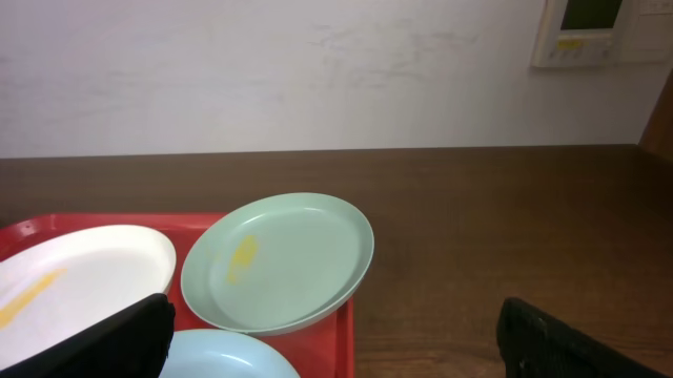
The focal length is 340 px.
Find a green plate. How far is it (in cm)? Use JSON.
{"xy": [277, 263], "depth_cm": 34.9}
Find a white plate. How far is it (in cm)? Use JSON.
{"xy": [78, 277], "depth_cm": 34.4}
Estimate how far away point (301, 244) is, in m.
0.367
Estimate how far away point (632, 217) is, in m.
0.424
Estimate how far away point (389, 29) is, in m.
0.539
